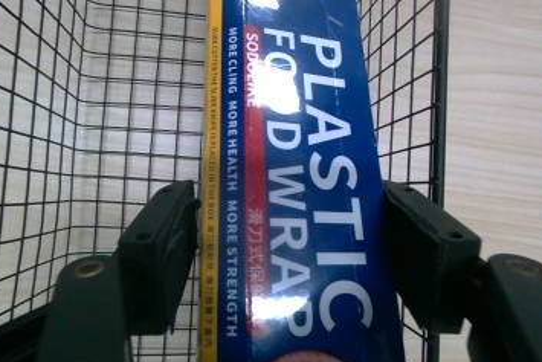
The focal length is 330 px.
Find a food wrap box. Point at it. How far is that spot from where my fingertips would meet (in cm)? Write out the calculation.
Where the fingertips would meet: at (280, 205), depth ≈ 11.4 cm
Food wrap box: at (300, 304), depth ≈ 6.7 cm
Ahead = object depth - fingertip depth = 6.7 - 11.4 = -4.7 cm
Right of the fingertips ≈ 0.0 cm
Down from the fingertips ≈ 1.7 cm
Distance = √(ahead² + right² + down²) = √((-4.7)² + 0.0² + 1.7²) = 5.0 cm
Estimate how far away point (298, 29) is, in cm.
8.9
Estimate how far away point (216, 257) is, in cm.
7.1
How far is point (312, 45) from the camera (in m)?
0.089
